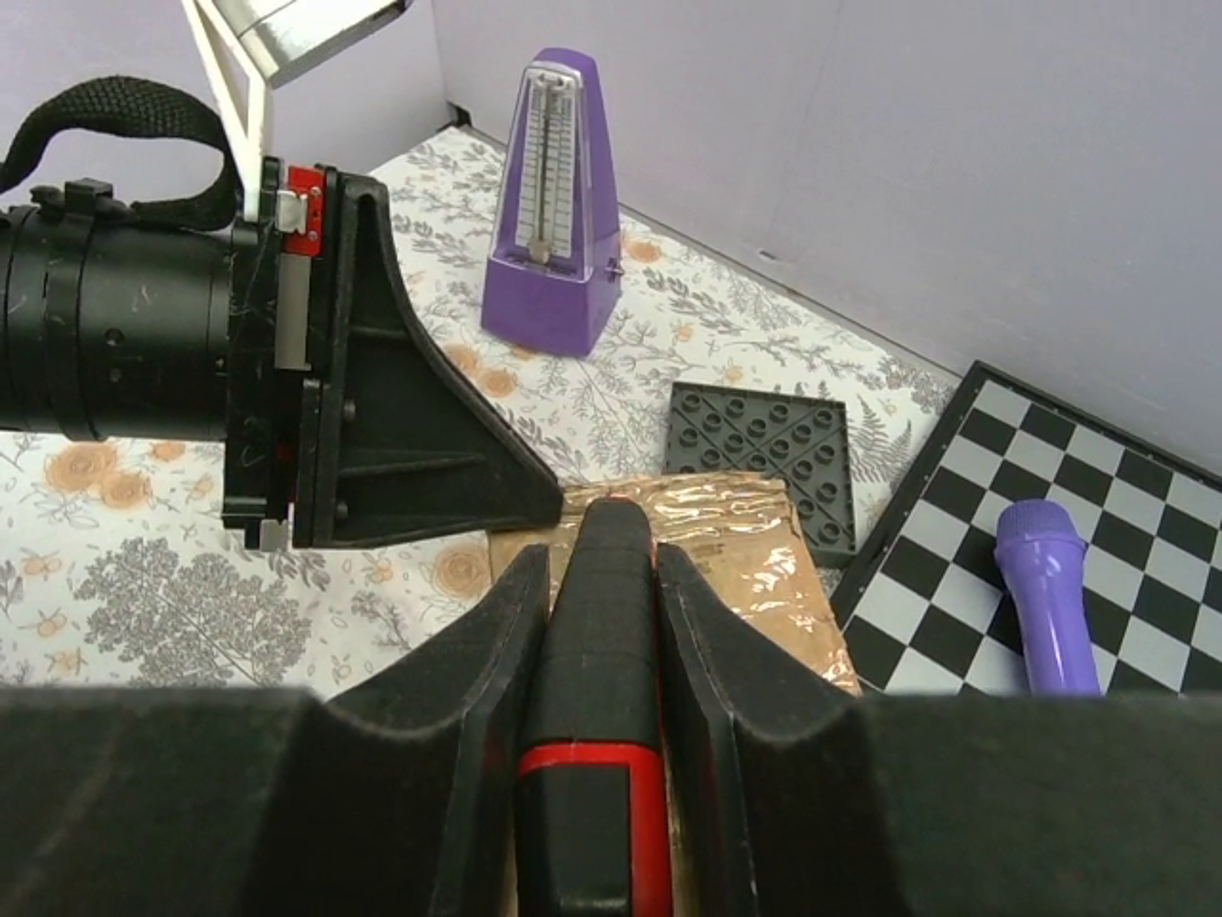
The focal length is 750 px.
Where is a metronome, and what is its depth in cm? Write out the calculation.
Location: (554, 276)
Endpoints: (541, 350), (591, 58)
Apparent span = √((591 - 541)² + (350 - 58)²) = 296 px
True span ≈ 20.8 cm
Depth = focal length × true span / apparent span = 750 × 20.8 / 296 = 52.7 cm
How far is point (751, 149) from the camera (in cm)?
62.5
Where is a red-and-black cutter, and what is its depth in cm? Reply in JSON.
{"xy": [592, 835], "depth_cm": 8.0}
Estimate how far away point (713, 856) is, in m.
0.07
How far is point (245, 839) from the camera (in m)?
0.03
